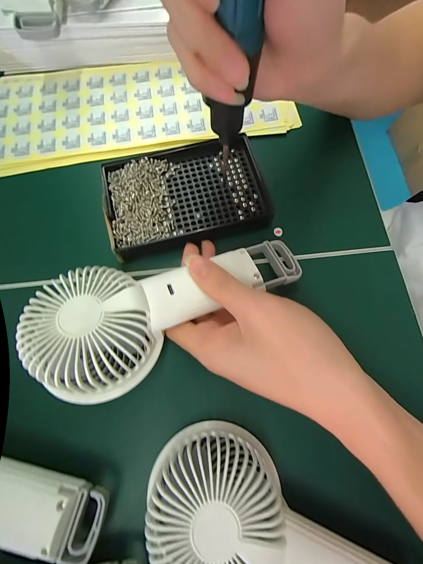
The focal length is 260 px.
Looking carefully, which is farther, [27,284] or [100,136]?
[100,136]

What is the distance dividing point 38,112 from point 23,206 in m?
0.102

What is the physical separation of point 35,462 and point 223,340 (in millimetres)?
158

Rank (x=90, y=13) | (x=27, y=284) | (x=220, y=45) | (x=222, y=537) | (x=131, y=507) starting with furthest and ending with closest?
(x=90, y=13)
(x=27, y=284)
(x=131, y=507)
(x=222, y=537)
(x=220, y=45)

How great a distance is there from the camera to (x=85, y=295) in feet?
0.545

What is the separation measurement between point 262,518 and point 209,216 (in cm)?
21.0

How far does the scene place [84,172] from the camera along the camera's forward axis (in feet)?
0.925

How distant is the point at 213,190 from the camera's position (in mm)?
235

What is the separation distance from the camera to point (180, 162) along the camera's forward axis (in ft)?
0.810

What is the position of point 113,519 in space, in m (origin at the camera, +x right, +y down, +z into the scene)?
(-0.068, 0.164, 0.177)

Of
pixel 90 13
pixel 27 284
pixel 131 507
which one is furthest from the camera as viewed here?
pixel 90 13

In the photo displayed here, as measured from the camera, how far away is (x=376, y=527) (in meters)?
0.174

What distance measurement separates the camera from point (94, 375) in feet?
0.481

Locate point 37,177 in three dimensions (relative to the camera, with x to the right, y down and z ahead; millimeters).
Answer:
(-183, -110, 271)

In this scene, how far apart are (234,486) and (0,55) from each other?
1.510 ft

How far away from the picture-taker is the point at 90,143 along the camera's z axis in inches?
10.36

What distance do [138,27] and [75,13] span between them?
63 millimetres

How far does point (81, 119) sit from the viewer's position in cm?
27.1

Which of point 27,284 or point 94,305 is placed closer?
point 94,305

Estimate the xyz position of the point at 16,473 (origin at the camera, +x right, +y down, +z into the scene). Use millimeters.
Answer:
(-124, 122, 164)

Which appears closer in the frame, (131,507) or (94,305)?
(94,305)

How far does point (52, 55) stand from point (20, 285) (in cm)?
26.2

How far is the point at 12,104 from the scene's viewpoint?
0.915 ft
